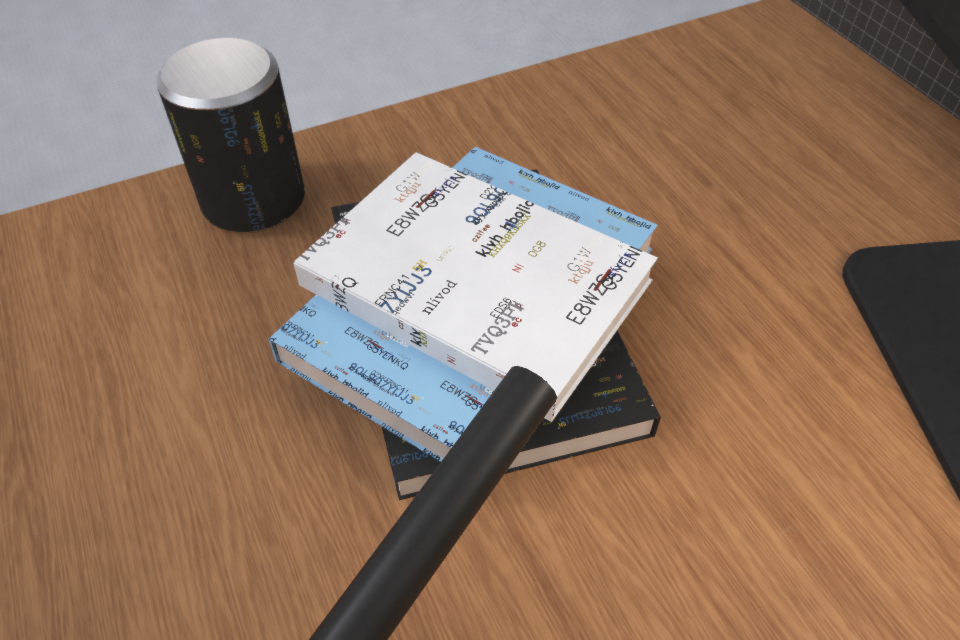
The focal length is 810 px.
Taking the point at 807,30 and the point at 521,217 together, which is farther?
the point at 807,30

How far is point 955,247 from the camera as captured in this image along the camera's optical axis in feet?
1.781

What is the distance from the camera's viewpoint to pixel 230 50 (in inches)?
20.25

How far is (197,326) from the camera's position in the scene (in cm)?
51.3

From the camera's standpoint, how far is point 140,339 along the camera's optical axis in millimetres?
506

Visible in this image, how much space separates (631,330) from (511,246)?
0.326 feet

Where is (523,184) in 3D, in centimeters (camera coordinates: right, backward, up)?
(2.9, -53.4, 8.9)

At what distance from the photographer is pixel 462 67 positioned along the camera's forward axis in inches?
76.69

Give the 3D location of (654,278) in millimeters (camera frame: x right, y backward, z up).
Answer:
(116, -539, 27)

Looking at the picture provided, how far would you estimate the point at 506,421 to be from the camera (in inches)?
11.86

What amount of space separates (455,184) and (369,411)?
0.154m

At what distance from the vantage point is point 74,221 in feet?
1.882

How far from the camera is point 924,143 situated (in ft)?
2.063

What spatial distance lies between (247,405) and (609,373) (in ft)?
0.691

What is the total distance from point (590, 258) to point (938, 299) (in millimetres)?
233

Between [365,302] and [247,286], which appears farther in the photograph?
[247,286]

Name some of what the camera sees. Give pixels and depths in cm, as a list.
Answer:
- book (478, 276): 45.5 cm
